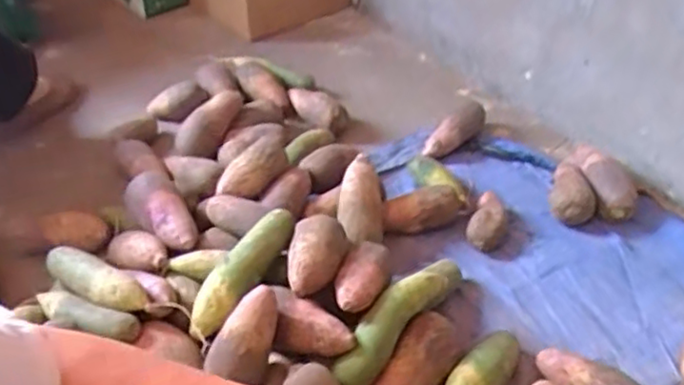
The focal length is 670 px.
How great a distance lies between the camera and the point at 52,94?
1298 millimetres

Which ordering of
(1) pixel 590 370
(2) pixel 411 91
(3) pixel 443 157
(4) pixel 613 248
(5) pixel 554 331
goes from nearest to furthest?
(1) pixel 590 370 → (5) pixel 554 331 → (4) pixel 613 248 → (3) pixel 443 157 → (2) pixel 411 91

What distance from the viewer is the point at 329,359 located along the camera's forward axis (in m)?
0.845

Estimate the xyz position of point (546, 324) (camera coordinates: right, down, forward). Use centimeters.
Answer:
(30.2, 19.5, 98.9)

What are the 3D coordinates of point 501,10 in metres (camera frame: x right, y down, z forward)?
(0.328, -0.373, 1.373)

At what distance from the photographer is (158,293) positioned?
911mm

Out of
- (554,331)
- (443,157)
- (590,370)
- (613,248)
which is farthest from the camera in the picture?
(443,157)

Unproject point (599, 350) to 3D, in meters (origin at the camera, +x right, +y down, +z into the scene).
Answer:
(0.367, 0.225, 0.953)

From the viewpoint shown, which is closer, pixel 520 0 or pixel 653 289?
pixel 653 289

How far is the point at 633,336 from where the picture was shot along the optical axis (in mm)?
973

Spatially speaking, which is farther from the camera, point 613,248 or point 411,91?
point 411,91

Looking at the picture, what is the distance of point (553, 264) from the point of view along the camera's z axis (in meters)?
1.091

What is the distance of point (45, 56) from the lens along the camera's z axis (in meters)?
1.426

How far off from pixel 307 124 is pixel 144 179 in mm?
415

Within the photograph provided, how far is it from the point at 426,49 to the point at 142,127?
0.686 m

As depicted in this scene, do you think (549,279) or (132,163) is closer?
(549,279)

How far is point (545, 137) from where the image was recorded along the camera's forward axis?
52.97 inches

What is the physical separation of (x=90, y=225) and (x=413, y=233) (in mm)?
518

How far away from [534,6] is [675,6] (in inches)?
11.69

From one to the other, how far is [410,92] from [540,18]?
350 mm

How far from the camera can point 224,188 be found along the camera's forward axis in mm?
1056

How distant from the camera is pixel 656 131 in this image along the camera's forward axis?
1171 millimetres

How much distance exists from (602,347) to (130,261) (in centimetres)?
69.5
